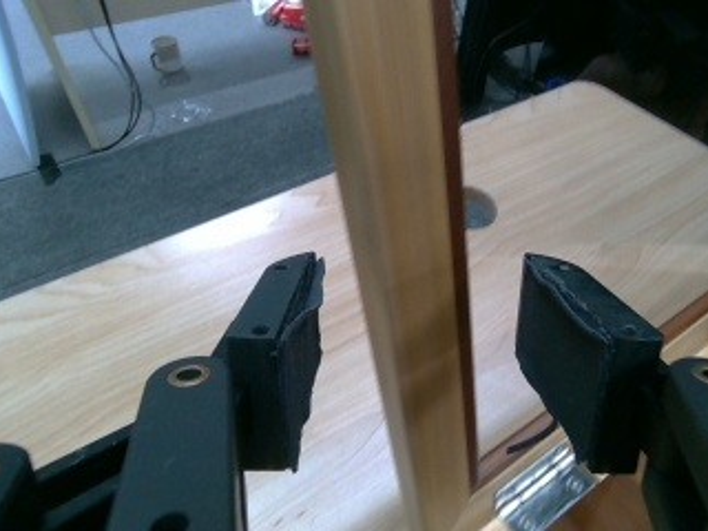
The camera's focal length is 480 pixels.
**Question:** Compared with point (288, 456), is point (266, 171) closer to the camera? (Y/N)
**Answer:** N.

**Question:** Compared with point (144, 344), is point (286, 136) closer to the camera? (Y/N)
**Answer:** N.

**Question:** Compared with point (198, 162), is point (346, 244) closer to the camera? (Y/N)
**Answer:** Y.

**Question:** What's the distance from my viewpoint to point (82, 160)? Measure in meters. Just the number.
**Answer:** 1.43

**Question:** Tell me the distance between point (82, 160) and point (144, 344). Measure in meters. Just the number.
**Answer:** 1.37

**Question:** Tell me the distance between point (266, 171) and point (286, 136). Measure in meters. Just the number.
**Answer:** 0.18

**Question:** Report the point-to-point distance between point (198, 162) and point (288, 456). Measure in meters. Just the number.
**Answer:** 1.47

